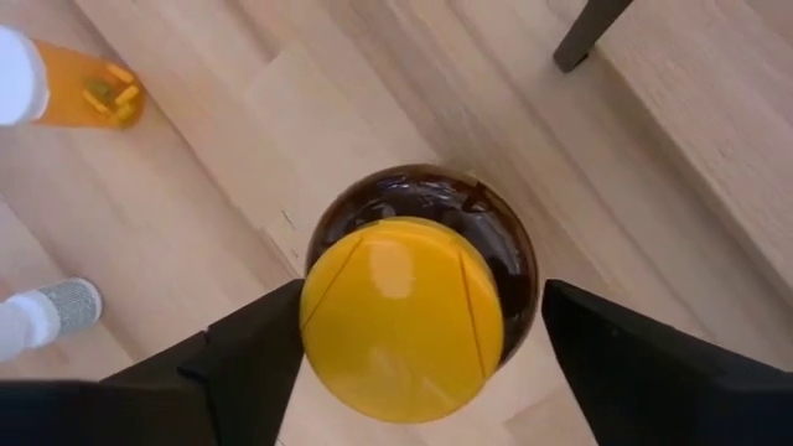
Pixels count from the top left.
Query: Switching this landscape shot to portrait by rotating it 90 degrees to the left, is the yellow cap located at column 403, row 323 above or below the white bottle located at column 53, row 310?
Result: above
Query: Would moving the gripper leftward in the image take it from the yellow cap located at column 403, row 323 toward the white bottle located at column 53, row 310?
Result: yes
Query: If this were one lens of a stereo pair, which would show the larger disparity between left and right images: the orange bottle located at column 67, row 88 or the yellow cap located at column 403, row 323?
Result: the yellow cap
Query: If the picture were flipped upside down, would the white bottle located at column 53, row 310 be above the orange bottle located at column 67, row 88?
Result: yes
